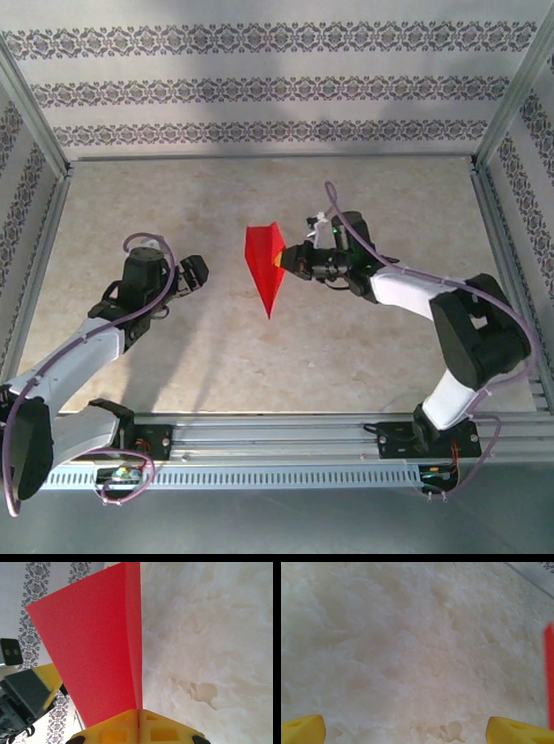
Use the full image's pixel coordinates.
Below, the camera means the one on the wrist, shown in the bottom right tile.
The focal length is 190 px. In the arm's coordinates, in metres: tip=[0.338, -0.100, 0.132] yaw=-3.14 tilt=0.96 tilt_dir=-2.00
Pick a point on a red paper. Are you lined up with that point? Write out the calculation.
Red paper: pixel (553, 678)
Going straight down, the gripper lands at: (343, 728)
Error right in the picture ≈ 0.144 m
Error up in the picture ≈ 0.042 m
Picture right, in the arm's axes = (cos(yaw), sin(yaw)) = (cos(-3.14), sin(-3.14)) = (-1.000, -0.002)
Picture up, in the arm's axes = (-sin(yaw), cos(yaw)) = (0.002, -1.000)
Move = error right * picture right + error up * picture up = 0.144 * (-1.000, -0.002) + 0.042 * (0.002, -1.000) = (-0.144, -0.042) m
New position = tip + move = (0.338, -0.100) + (-0.144, -0.042) = (0.194, -0.142) m
Distance to move = sqrt((-0.144)^2 + (-0.042)^2) = 0.150 m
Lined up (within 0.02 m)? 0.150 >= 0.02, so no
